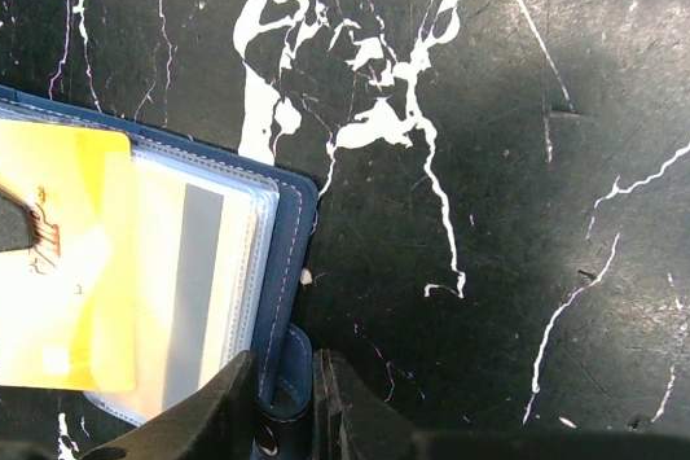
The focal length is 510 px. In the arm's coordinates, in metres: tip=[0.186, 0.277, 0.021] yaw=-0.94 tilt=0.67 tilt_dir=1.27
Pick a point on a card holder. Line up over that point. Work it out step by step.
Card holder: pixel (281, 347)
Where the gripper would land: (289, 354)
Gap right in the image ≈ -0.003 m
Gap up in the image ≈ 0.002 m
Image right, in the arm's axes = (cos(yaw), sin(yaw)) = (cos(-0.94), sin(-0.94)) = (0.590, -0.808)
Image up, in the arm's axes = (-sin(yaw), cos(yaw)) = (0.808, 0.590)
Move = gap right × image right + gap up × image up = -0.003 × (0.590, -0.808) + 0.002 × (0.808, 0.590) = (0.000, 0.004) m
Target = tip + move = (0.186, 0.277) + (0.000, 0.004) = (0.186, 0.281) m
Length of the move = √(0.000² + 0.004²) = 0.004 m
Already lined up (within 0.02 m)? 0.004 < 0.02, so yes
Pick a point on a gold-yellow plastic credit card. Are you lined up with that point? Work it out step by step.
Gold-yellow plastic credit card: pixel (48, 310)
Where the gripper would land: (289, 354)
Gap right in the image ≈ -0.076 m
Gap up in the image ≈ 0.008 m
Image right, in the arm's axes = (cos(yaw), sin(yaw)) = (cos(-0.94), sin(-0.94)) = (0.590, -0.808)
Image up, in the arm's axes = (-sin(yaw), cos(yaw)) = (0.808, 0.590)
Move = gap right × image right + gap up × image up = -0.076 × (0.590, -0.808) + 0.008 × (0.808, 0.590) = (-0.038, 0.066) m
Target = tip + move = (0.186, 0.277) + (-0.038, 0.066) = (0.148, 0.343) m
Length of the move = √((-0.038)² + 0.066²) = 0.076 m
Lined up (within 0.02 m)? 0.076 ≥ 0.02, so no
